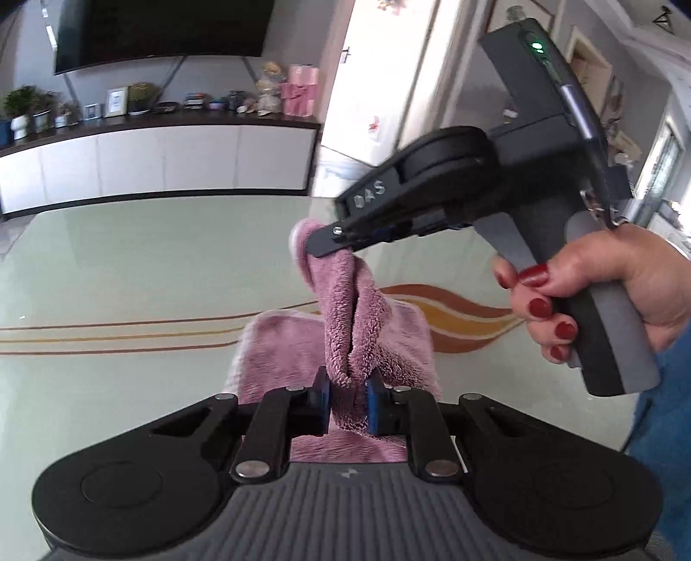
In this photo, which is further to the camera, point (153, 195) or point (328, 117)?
point (328, 117)

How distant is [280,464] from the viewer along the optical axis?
0.208 ft

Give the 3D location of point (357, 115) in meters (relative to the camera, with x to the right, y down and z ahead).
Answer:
(0.081, -1.595, 2.515)

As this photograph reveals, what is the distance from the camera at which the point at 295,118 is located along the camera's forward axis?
5.069ft

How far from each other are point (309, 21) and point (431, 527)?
6.858 feet

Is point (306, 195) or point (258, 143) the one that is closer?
point (258, 143)

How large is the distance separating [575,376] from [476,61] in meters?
2.390

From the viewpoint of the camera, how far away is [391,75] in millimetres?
2146

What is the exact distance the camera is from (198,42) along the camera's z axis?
1.163 metres

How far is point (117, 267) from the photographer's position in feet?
1.204

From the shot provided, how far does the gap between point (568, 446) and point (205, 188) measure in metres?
1.805

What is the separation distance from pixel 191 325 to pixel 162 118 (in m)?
1.561

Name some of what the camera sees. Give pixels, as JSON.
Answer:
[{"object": "glass table", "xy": [130, 267]}]

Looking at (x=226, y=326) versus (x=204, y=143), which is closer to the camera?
(x=226, y=326)

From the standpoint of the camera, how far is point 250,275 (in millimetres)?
420

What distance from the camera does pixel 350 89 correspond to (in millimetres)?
2438

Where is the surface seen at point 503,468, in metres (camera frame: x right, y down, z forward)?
(0.033, 0.036, 0.056)

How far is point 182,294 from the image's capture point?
363mm
